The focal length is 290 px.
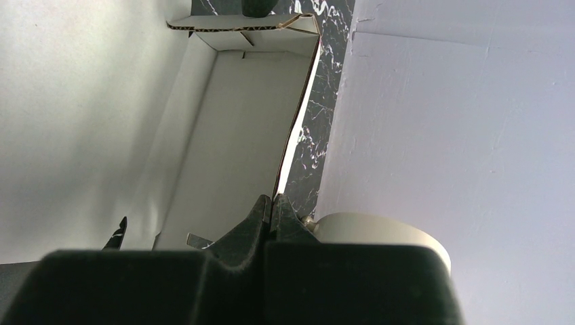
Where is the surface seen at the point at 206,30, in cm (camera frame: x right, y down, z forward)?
(-4.6, -7.6, 16.5)

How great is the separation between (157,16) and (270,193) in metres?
0.111

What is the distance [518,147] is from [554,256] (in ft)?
0.607

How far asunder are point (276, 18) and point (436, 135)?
1.503ft

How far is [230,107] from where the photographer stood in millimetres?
183

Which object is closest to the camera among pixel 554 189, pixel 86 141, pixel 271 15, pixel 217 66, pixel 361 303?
pixel 361 303

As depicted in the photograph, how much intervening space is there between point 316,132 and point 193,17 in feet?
1.094

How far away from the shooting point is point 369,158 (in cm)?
56.9

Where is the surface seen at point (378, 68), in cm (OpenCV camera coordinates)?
(16.9, -18.3, 55.0)

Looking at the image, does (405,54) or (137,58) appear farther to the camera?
(405,54)

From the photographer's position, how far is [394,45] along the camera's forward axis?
537 millimetres

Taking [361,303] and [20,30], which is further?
[20,30]

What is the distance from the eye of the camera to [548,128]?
1.512ft

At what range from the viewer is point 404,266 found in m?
0.032

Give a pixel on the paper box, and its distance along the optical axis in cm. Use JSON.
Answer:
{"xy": [230, 122], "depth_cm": 18.0}

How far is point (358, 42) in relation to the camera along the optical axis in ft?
1.832

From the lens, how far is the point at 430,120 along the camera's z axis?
0.524m

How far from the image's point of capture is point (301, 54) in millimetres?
171
